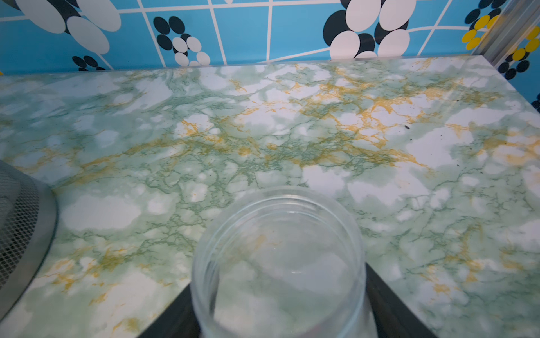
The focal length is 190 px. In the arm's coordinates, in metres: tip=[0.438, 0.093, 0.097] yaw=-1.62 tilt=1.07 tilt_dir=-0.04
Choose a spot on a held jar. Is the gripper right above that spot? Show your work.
Held jar: at (278, 263)
Going straight down, the gripper lands at: (282, 287)
Gap right in the image ≈ -0.005 m
Gap up in the image ≈ 0.018 m
Image right, in the arm's axes = (cos(yaw), sin(yaw)) = (cos(-1.62), sin(-1.62)) = (-0.049, -0.999)
Image up, in the arm's axes = (-sin(yaw), cos(yaw)) = (0.999, -0.049)
Move = gap right · image right + gap up · image up = -0.005 · (-0.049, -0.999) + 0.018 · (0.999, -0.049) = (0.018, 0.004) m
Target = tip + move = (0.438, 0.093) + (0.018, 0.004) = (0.456, 0.097) m
Distance to move = √(0.018² + 0.004²) = 0.018 m
Lined up (within 0.02 m)? 0.018 < 0.02, so yes
